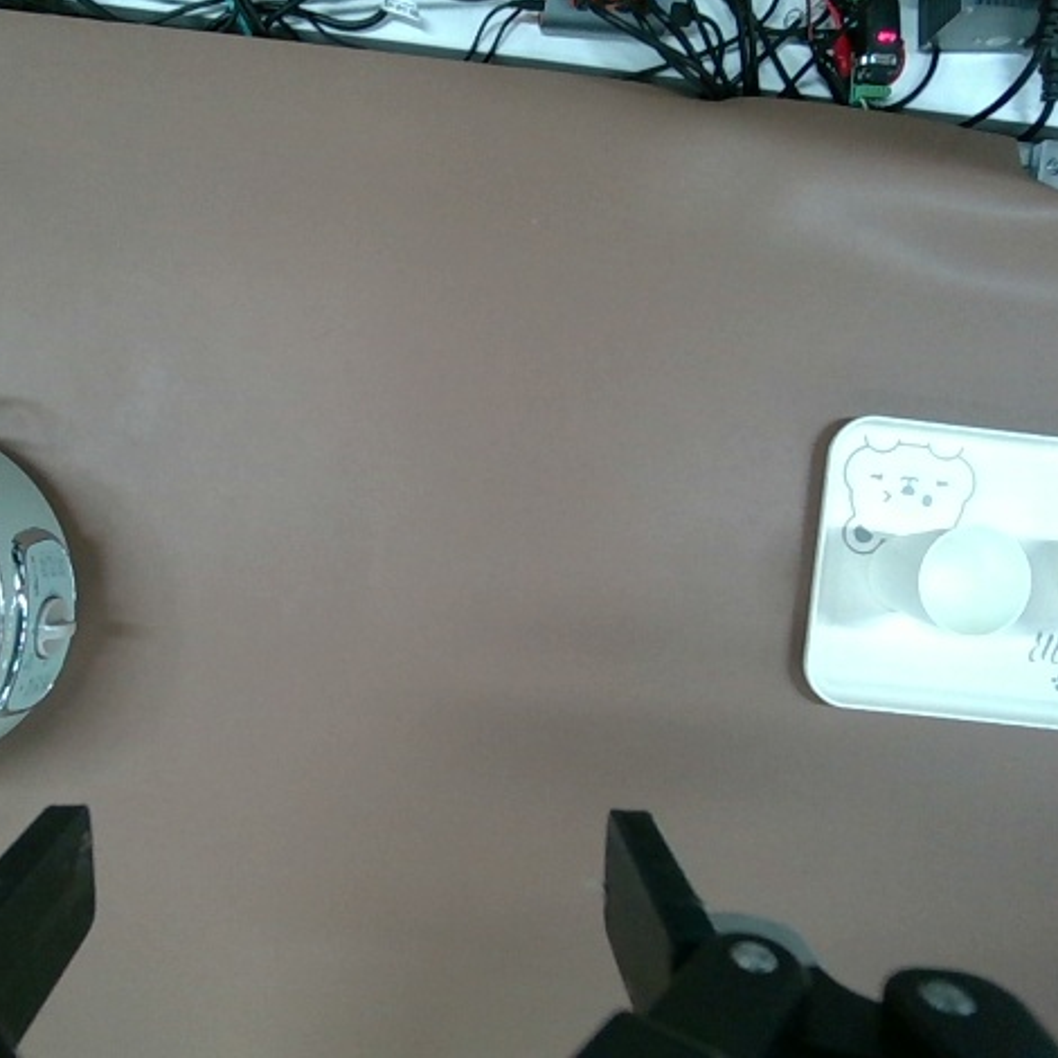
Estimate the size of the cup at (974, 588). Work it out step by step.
Real span ≈ 7.4 cm
Edge pixels: (974, 527), (974, 633)
Span in the image = 633 - 527 = 106 px
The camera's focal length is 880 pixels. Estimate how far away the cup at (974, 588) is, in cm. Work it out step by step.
Distance = focal length × real span / span in the image = 880 × 7.4 / 106 = 61.4 cm
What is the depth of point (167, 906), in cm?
65.6
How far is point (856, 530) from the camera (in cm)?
66.0
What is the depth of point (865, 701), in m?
0.656
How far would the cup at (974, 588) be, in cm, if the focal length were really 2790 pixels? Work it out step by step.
Distance = focal length × real span / span in the image = 2790 × 7.4 / 106 = 194.8 cm
